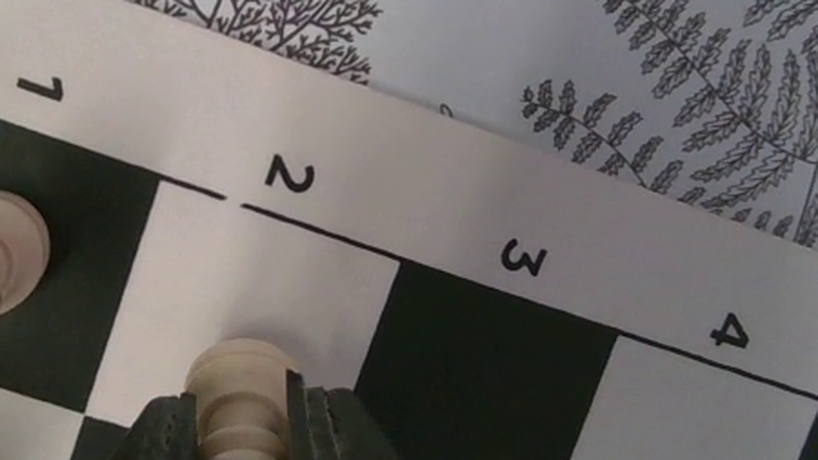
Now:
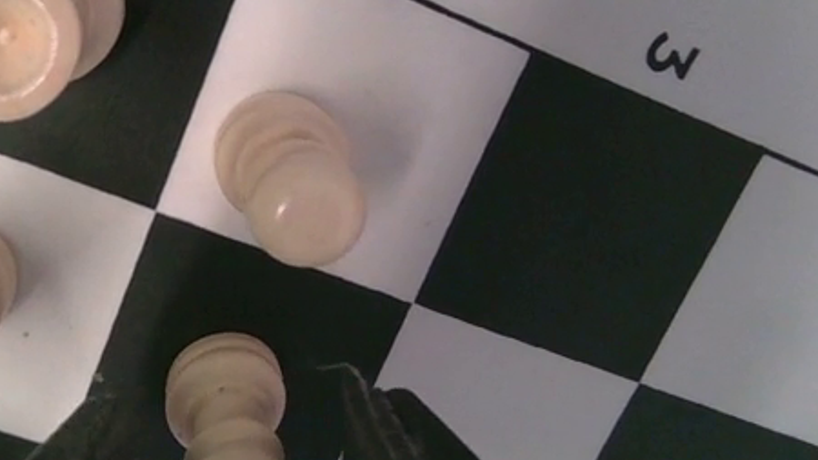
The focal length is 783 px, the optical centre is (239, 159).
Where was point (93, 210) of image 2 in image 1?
[30, 415]
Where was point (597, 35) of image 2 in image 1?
[456, 244]
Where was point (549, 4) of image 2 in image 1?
[412, 221]
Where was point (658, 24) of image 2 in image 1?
[508, 232]
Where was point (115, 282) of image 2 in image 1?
out of view
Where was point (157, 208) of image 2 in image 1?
[85, 412]
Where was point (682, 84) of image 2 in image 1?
[536, 280]
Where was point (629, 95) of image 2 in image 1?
[490, 292]
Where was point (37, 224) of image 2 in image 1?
out of view
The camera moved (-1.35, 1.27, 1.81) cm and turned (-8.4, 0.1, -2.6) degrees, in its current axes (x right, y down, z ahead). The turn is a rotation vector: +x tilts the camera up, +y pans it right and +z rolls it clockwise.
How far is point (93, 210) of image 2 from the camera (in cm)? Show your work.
Same point in image 1: (30, 415)
Lens distortion: small
With the camera's turn undone = (30, 415) rotated by (8.4, -0.1, 2.6) degrees = (27, 284)
Parallax in y = 284 − 210 = 74 px
Pixels from centre = 284 − 159 = 125 px
Depth = (focal length × move down − pixels from centre × move ahead) ÷ parallax = (783 × 1.27 − 125 × 1.81) ÷ 74 = (994.41 − 226.25) ÷ 74 = 768.16 ÷ 74 = 10.4 cm
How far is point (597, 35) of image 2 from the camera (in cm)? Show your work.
Same point in image 1: (456, 244)
Lens distortion: small
With the camera's turn undone = (456, 244) rotated by (8.4, -0.1, 2.6) degrees = (452, 139)
Parallax in x = 452 − 597 = -145 px
Pixels from centre = 452 − 239 = 213 px
Depth = (focal length × move right − pixels from centre × move ahead) ÷ parallax = (783 × (-1.35) − 213 × 1.81) ÷ (-145) = (-1057.05 − 385.53) ÷ (-145) = -1442.58 ÷ (-145) = 9.9 cm
